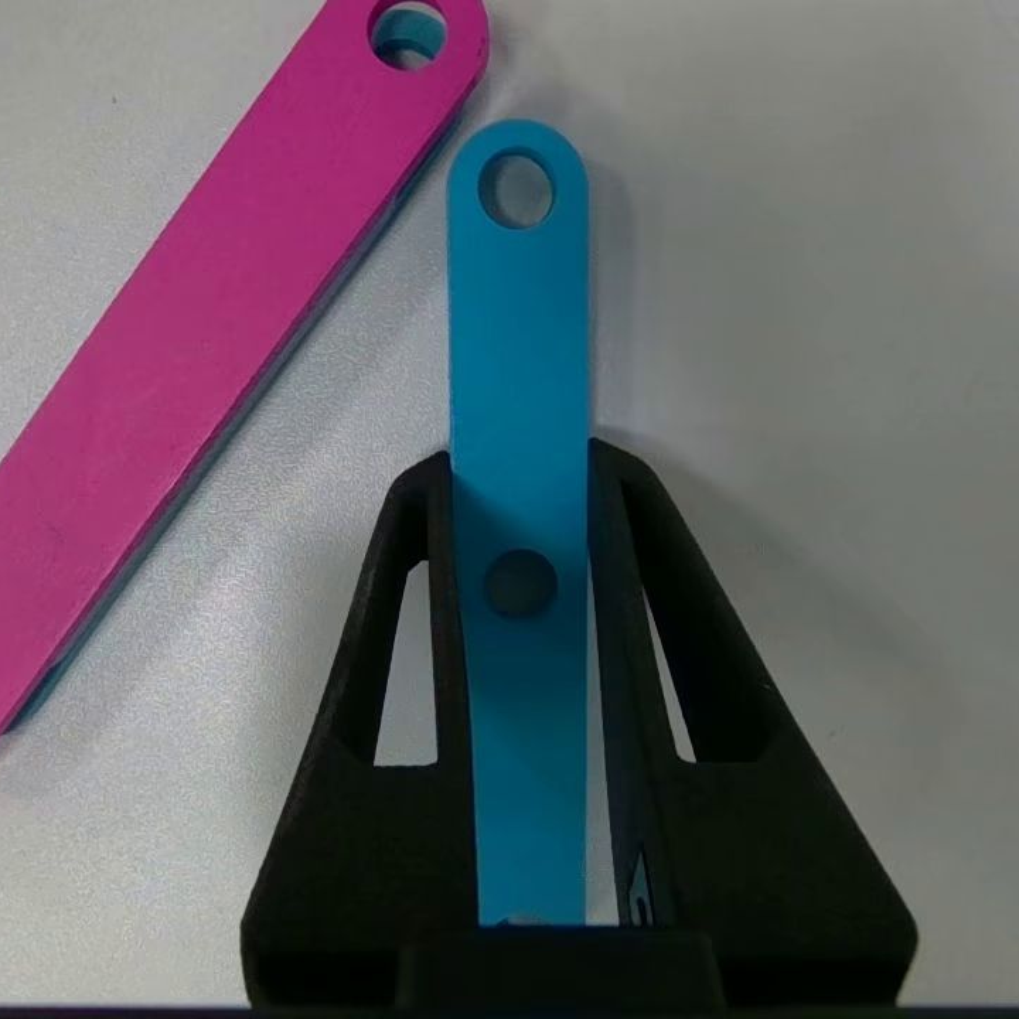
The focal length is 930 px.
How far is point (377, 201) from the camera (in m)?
0.112
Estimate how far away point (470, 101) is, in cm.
11.7
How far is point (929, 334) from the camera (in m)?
0.121
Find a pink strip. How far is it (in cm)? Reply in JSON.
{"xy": [317, 160], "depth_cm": 11.1}
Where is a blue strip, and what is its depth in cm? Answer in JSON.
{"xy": [518, 271], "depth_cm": 11.3}
